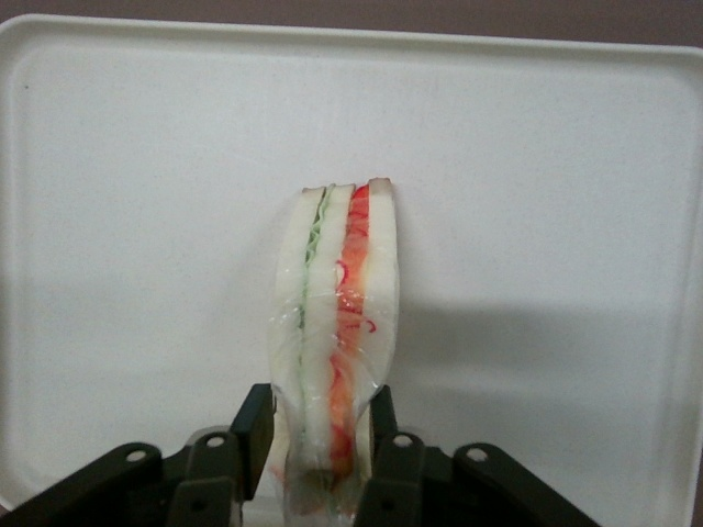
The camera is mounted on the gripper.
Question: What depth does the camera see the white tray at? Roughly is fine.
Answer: 22 centimeters

